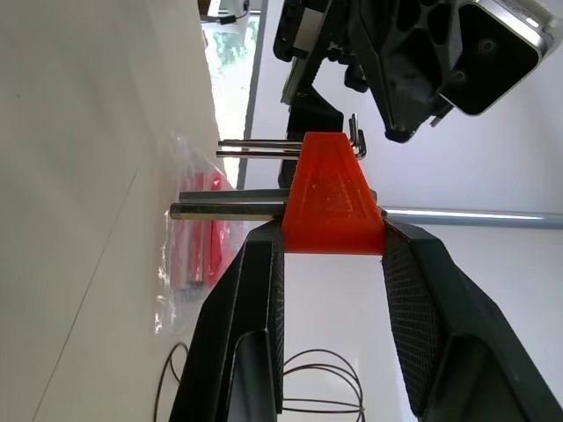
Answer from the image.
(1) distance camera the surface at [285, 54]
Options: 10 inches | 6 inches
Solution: 6 inches
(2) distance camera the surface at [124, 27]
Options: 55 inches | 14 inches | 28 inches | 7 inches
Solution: 14 inches
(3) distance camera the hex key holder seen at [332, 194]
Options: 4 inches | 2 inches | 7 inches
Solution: 4 inches
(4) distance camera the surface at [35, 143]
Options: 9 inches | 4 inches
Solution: 9 inches
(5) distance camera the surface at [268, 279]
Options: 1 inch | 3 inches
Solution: 3 inches
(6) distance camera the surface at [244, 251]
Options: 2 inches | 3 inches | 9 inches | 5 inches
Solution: 3 inches
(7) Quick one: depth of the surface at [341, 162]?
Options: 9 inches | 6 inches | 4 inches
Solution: 4 inches
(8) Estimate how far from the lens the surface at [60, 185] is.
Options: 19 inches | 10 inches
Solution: 10 inches
